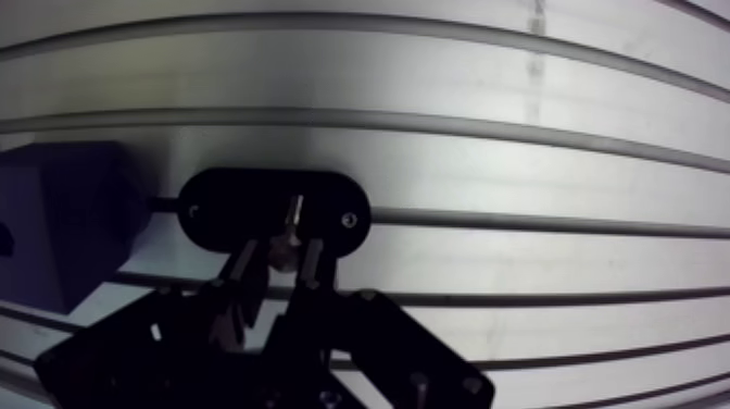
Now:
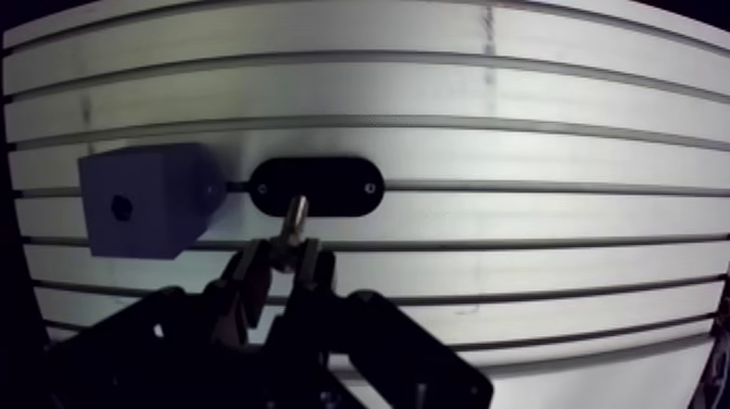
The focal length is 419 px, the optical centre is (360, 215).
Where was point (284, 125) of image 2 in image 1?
[231, 120]
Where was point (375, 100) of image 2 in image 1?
[368, 89]
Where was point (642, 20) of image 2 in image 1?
[724, 14]
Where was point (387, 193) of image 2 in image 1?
[374, 226]
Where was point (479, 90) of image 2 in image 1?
[519, 85]
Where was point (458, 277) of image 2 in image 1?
[465, 339]
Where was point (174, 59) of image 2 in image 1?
[92, 24]
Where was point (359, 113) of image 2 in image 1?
[339, 107]
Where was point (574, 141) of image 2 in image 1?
[635, 167]
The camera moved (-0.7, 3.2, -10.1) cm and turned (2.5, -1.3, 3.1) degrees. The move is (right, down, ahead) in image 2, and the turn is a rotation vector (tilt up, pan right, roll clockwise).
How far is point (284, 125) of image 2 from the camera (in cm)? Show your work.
In image 1: (231, 120)
Lens distortion: too large to triangulate
Depth ≈ 31.8 cm
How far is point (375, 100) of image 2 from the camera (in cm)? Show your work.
In image 1: (368, 89)
Lens distortion: small
With the camera's turn undone = (368, 89) rotated by (-2.5, 1.3, -3.1) degrees = (371, 108)
Disparity in y = 108 - 100 = 8 px, too small to triangulate
Depth ≈ 30.7 cm
